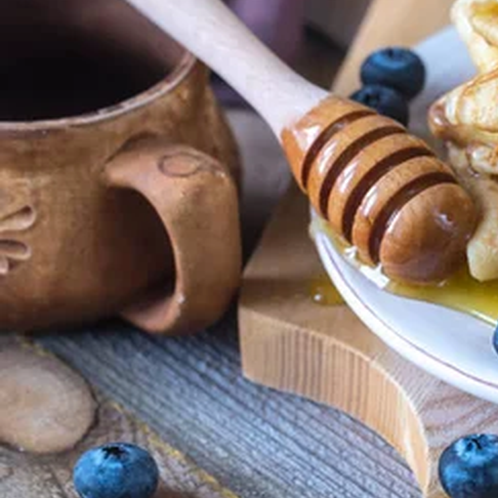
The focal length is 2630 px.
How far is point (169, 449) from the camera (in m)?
0.517
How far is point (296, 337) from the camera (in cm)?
52.3
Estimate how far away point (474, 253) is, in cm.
49.8
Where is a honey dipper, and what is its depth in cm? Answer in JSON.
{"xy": [298, 109], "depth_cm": 52.1}
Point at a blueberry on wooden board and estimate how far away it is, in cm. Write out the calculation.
Pixel: (115, 478)
Edge pixels: (74, 480), (158, 476)
Size in the image = sqrt((158 - 74)^2 + (480 - 476)^2) = 84 px
Actual size: about 1.6 cm
Distance from the camera = focal length * actual size / size in the image = 2630 * 1.6 / 84 = 50.1 cm
